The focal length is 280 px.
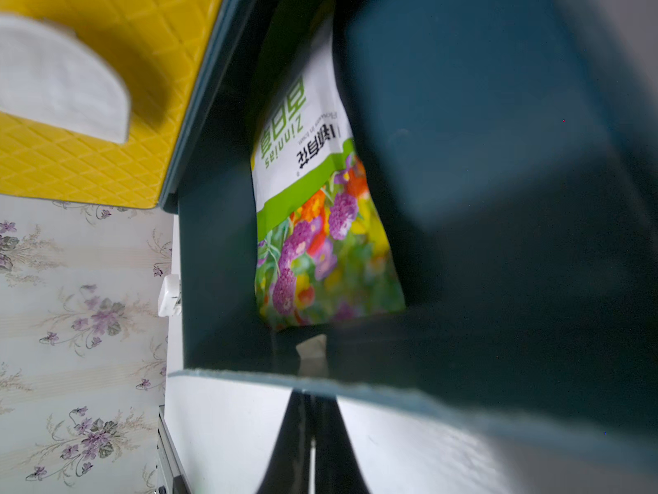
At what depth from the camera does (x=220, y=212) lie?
167 mm

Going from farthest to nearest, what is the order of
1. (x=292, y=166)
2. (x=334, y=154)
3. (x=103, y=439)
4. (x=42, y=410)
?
(x=103, y=439) → (x=42, y=410) → (x=292, y=166) → (x=334, y=154)

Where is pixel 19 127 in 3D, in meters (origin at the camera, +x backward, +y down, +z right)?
(-0.092, -0.041, -0.114)

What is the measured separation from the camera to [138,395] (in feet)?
1.709

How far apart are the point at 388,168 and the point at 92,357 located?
2.100ft

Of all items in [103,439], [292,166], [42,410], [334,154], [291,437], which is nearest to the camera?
[291,437]

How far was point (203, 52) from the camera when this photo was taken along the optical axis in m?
0.084

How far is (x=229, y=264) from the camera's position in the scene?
165 mm

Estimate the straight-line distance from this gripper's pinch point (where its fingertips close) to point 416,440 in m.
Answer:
0.045

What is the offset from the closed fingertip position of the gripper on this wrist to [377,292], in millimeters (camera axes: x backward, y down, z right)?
(-6, -35, 25)

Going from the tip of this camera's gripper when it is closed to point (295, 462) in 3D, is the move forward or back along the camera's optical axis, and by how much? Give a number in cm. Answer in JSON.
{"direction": "back", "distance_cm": 3.0}

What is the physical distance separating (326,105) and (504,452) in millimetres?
128

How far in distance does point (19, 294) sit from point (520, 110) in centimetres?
69.1

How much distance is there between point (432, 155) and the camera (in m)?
0.088

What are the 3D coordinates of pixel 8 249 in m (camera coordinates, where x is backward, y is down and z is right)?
(-0.428, 0.004, -0.551)

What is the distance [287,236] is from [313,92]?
0.214 ft

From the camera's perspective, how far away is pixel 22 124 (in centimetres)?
9.1

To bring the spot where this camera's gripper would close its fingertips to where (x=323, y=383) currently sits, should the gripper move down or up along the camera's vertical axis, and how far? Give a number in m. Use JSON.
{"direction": "up", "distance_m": 0.017}

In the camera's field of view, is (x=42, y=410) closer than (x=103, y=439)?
Yes

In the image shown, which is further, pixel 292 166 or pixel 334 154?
pixel 292 166

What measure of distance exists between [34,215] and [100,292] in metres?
0.166

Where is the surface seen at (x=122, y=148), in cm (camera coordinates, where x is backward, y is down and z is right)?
(-11.2, -4.0, -8.9)

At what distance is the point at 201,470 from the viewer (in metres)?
0.307

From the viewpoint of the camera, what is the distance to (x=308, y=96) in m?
0.127

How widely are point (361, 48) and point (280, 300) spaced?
11.3 cm

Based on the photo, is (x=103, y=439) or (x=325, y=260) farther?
(x=103, y=439)

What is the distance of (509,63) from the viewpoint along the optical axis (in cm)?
7.2
